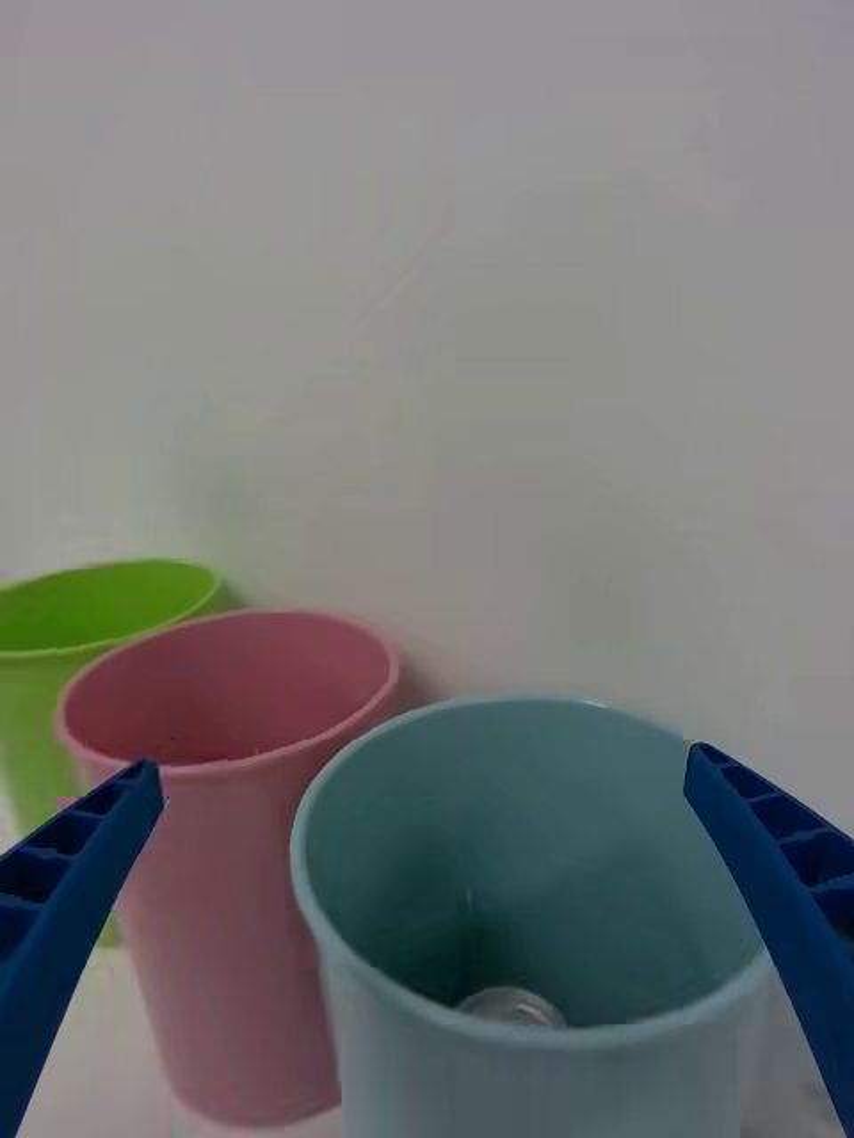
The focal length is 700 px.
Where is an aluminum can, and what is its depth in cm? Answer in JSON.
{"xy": [511, 1010], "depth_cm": 35.0}
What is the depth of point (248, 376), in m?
0.426
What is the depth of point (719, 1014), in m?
0.172
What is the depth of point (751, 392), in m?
0.246
